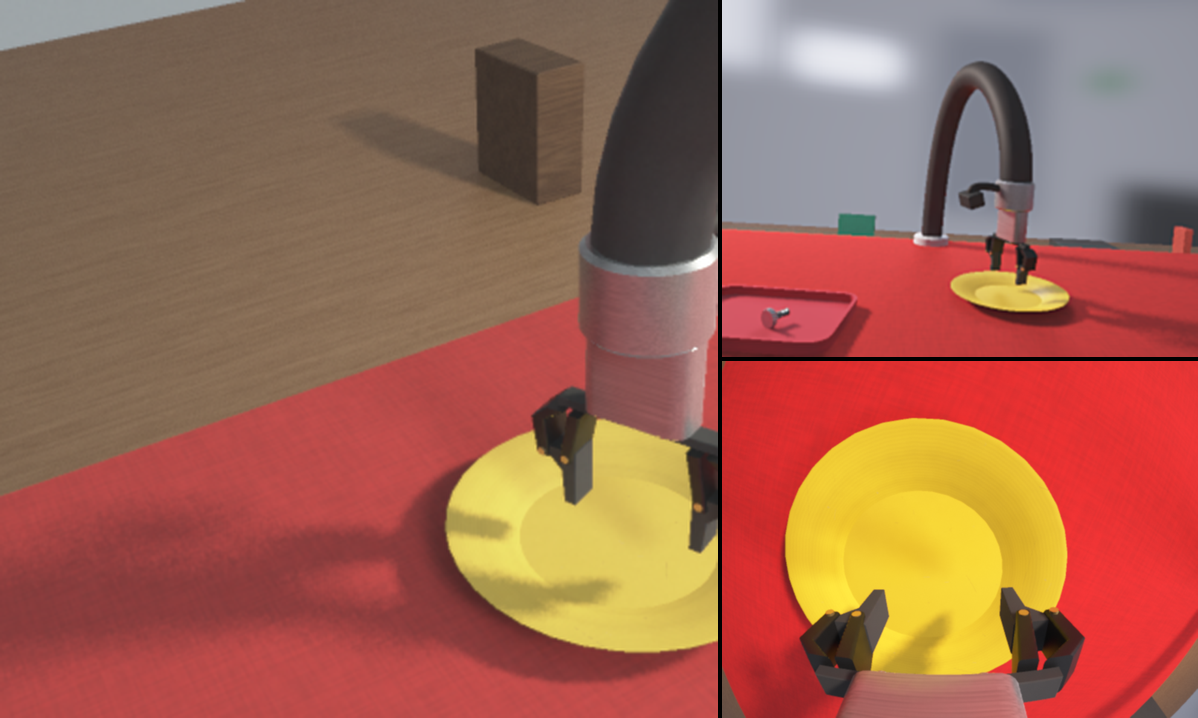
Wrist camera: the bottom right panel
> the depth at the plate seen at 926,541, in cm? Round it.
15 cm
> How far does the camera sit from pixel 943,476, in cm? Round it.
14 cm
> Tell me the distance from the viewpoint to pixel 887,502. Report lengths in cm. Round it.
15 cm
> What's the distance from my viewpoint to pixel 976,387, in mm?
130 mm
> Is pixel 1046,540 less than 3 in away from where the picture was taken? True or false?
false
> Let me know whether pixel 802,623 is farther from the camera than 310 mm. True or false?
false
